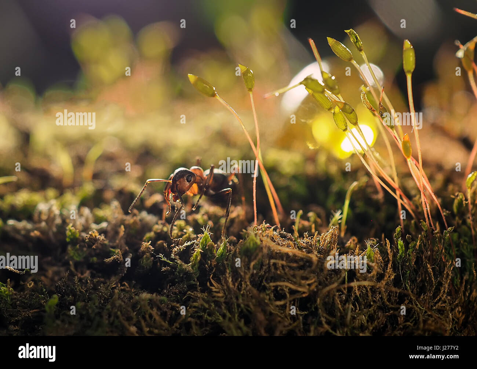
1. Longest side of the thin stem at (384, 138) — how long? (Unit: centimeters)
I'd say 1.1 cm.
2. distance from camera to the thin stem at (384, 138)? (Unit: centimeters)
Approximately 2.7 cm.
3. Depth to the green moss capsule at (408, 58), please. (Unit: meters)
I'd estimate 0.024 m.
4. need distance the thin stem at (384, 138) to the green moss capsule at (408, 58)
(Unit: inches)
Straight line: 0.2 in.
